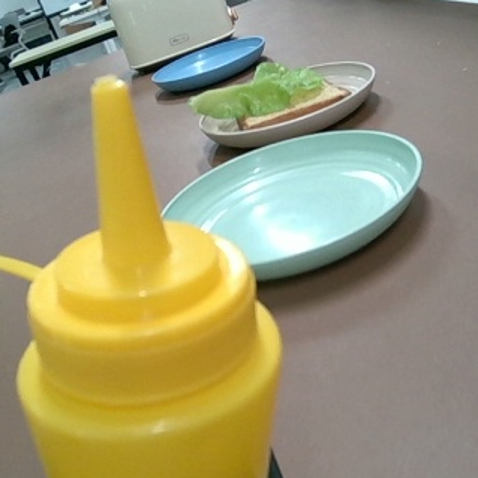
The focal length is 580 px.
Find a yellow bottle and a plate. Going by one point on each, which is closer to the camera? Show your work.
Yellow bottle: pixel (153, 355), depth ~ 7.9 cm
Plate: pixel (300, 201), depth ~ 44.3 cm
Comparison: 7.9 < 44.3
Answer: yellow bottle
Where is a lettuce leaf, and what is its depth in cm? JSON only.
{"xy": [276, 86], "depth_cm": 61.4}
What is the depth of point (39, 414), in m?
0.086
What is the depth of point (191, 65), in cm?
104.2
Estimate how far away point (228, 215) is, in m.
0.462
